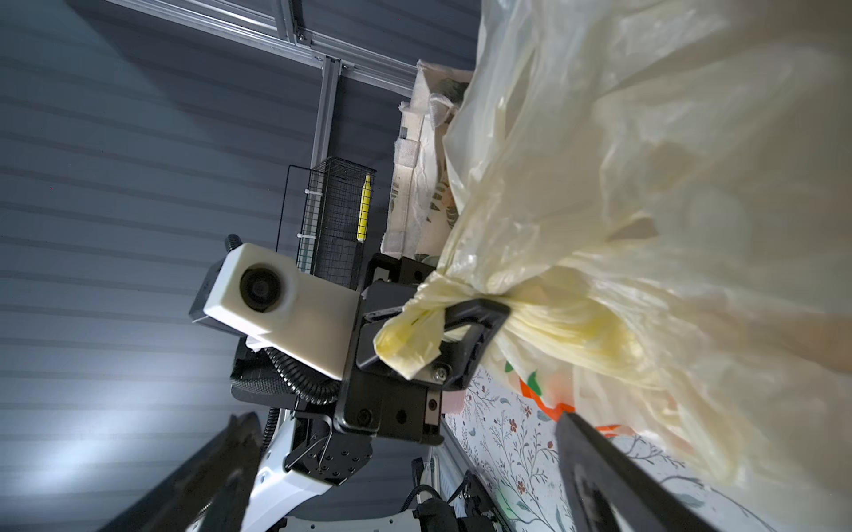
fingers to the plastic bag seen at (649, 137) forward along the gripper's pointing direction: 2 cm
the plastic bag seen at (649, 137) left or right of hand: right
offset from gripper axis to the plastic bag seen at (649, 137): right: 6 cm and up: 8 cm
